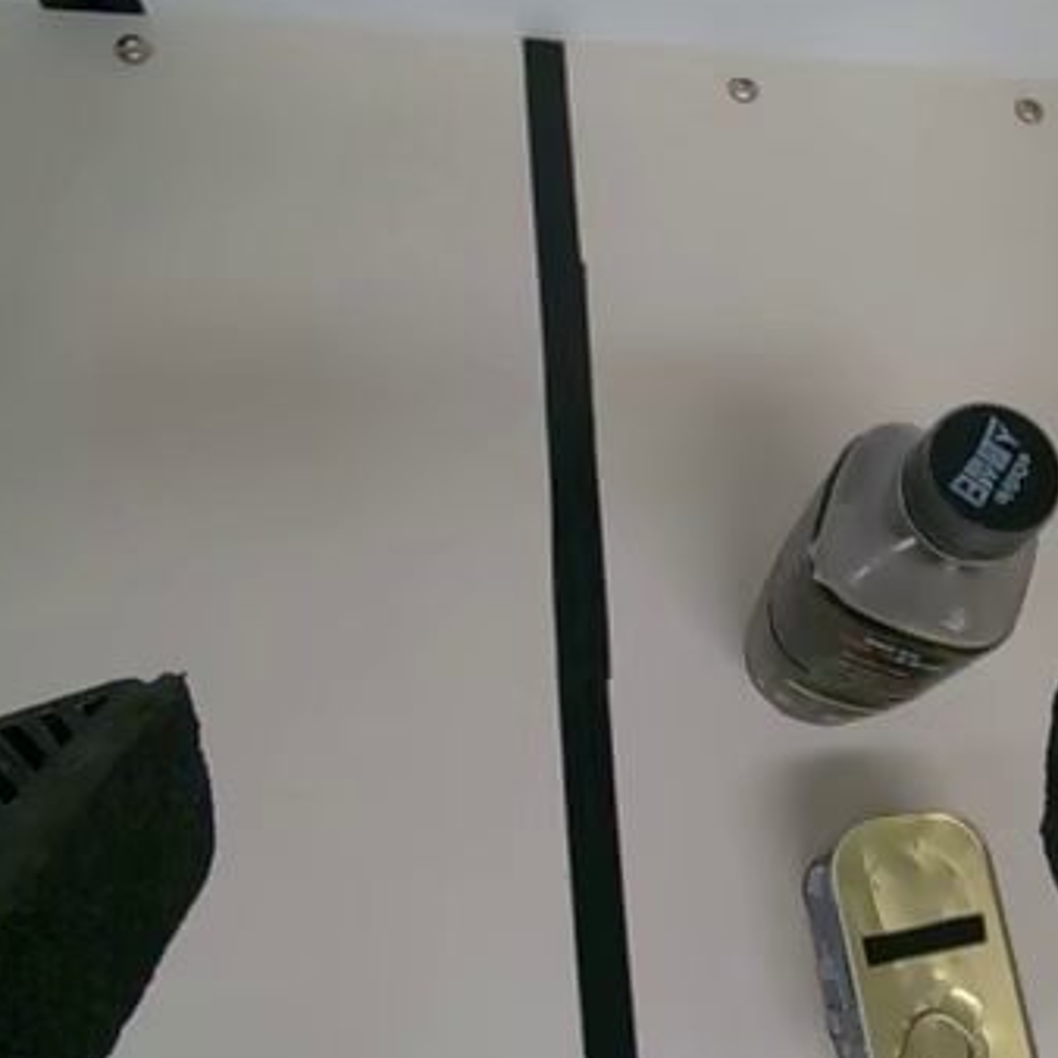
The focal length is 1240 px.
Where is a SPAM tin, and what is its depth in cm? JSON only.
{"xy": [934, 975], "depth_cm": 40.0}
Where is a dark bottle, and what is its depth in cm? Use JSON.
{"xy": [871, 615], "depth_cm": 35.6}
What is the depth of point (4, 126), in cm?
47.5
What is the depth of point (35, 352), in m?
0.450
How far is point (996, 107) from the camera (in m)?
0.577
